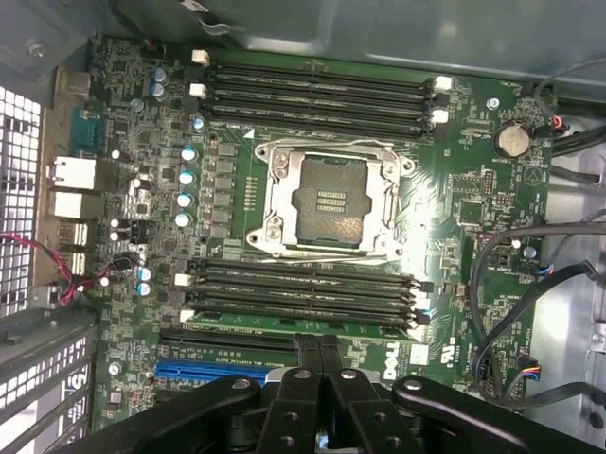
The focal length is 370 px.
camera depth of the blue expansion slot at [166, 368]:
23 cm
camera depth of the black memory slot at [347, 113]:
24 cm
